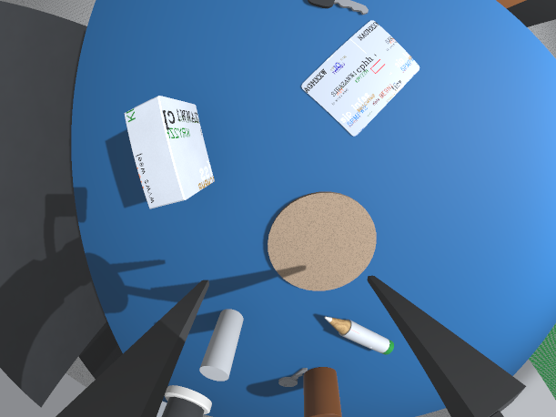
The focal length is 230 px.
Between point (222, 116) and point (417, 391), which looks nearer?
point (222, 116)

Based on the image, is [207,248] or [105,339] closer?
[207,248]

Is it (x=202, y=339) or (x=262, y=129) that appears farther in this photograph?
(x=202, y=339)

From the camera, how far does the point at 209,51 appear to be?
0.459 ft

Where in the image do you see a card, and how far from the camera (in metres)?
[361,77], 0.140 metres

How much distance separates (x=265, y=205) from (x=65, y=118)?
489 millimetres

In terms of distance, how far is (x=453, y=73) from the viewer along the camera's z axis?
12.9cm

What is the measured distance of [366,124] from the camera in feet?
0.494

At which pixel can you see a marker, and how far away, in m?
(361, 335), 0.194 m

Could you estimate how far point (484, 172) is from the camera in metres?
0.152

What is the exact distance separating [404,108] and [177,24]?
0.194 meters

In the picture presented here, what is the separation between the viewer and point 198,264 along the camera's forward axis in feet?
0.647

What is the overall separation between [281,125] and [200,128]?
0.199 ft

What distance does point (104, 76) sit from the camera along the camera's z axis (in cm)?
14.5

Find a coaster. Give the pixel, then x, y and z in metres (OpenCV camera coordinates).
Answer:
(321, 241), at (0.035, 0.026, 0.178)

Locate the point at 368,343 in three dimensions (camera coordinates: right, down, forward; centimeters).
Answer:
(9.5, 14.1, 19.6)

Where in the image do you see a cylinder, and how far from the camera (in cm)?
[222, 346], 16.6 cm

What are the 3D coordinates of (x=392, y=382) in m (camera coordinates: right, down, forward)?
(0.182, 0.274, 0.254)

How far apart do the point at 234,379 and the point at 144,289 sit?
182 mm

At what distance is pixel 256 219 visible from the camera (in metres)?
0.180

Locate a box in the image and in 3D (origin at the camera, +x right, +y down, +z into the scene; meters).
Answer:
(168, 150), at (-0.060, -0.032, 0.112)

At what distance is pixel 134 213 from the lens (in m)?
0.186
